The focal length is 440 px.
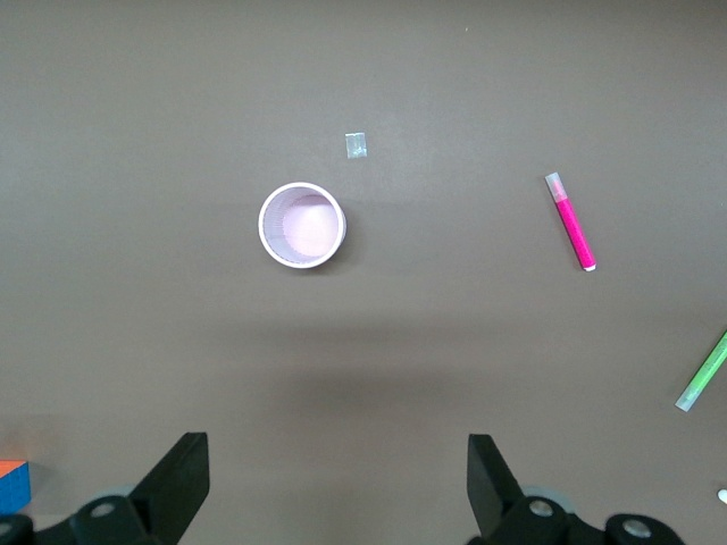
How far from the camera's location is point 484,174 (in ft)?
1.78

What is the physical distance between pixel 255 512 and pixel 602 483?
1.592 ft

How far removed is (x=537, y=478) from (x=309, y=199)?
0.48 meters

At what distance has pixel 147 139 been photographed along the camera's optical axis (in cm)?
54.8

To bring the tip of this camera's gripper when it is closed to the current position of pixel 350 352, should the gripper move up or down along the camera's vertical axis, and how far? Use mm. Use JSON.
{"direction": "down", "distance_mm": 37}

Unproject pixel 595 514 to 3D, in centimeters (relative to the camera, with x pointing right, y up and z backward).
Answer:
(31.6, -32.9, -60.3)

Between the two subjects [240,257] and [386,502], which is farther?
[386,502]

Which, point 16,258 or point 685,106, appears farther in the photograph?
point 16,258

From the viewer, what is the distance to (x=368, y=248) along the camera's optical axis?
560 millimetres

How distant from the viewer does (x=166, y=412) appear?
602 millimetres

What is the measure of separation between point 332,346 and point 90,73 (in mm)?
455

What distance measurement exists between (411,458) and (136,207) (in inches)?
19.41

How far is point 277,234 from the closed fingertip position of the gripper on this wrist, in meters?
0.38

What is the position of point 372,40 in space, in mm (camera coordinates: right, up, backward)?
(6, 284, -523)

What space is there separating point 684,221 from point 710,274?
0.247 ft

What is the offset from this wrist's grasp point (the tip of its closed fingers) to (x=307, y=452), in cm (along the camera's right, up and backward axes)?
(-7.2, -17.9, -44.1)

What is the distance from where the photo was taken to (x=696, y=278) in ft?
1.80

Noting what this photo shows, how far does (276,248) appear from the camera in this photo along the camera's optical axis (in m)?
0.50

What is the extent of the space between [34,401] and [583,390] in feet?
2.45

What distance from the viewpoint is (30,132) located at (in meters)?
0.55

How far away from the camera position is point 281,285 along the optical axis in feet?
1.87

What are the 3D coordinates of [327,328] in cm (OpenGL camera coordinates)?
(-5.1, -6.7, -57.7)

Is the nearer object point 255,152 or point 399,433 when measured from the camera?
point 255,152

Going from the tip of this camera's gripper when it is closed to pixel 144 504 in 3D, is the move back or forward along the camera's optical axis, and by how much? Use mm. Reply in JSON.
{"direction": "back", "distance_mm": 51}

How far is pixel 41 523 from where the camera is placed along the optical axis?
2.078 feet
